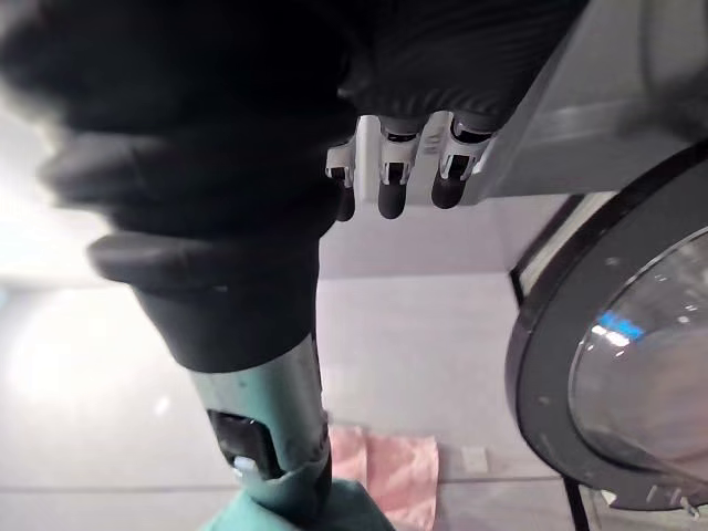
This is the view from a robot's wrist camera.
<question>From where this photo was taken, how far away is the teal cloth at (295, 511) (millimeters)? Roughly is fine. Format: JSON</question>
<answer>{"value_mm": 154}</answer>
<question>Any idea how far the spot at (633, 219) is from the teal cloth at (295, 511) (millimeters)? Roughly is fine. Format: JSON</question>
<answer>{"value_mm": 330}</answer>
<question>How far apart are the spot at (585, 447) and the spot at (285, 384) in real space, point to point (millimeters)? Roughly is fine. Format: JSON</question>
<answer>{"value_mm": 465}</answer>
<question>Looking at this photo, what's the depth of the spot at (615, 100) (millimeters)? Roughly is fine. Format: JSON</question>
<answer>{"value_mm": 248}</answer>
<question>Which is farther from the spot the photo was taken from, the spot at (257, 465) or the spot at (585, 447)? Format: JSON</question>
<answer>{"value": "spot at (585, 447)"}</answer>
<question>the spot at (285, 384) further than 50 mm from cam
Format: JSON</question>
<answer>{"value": true}</answer>
